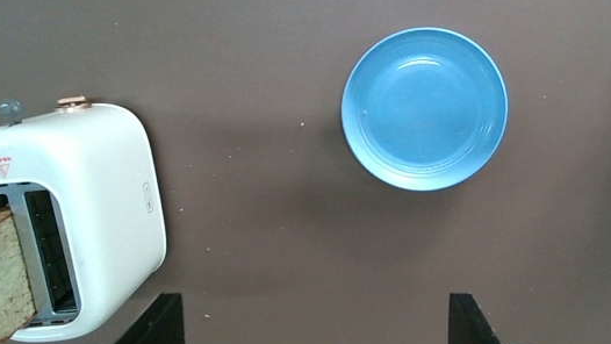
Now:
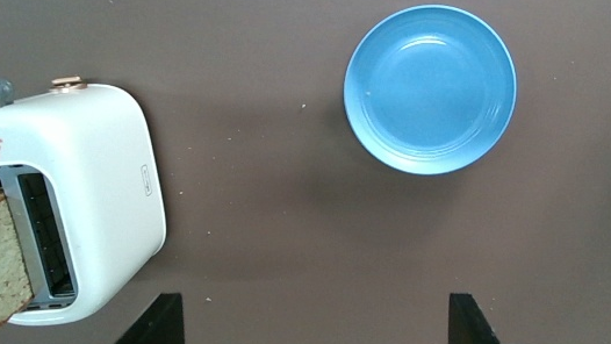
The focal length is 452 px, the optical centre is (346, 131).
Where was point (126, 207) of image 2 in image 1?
[128, 224]
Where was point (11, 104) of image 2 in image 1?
[19, 123]
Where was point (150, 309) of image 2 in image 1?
on the gripper
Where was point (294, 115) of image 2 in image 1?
[293, 133]
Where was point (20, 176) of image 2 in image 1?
[26, 193]
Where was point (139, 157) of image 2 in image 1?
[142, 175]
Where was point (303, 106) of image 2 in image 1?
[302, 124]
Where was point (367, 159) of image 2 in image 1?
[365, 176]
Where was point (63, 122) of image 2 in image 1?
[70, 141]
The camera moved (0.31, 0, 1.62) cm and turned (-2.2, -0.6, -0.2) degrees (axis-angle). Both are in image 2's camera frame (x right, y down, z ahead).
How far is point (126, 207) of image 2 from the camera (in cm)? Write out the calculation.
Match in image 1: (128, 224)
Lens distortion: small
Corrected for the turn = (128, 224) rotated by (2.2, 0.6, 0.2) degrees = (135, 205)
Disparity in x = 135 - 126 = 9 px, too small to triangulate
Depth ~ 48.6 cm
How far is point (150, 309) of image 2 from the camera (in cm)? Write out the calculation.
Match in image 1: it moves with the camera, so can't triangulate
Depth ~ 13.8 cm
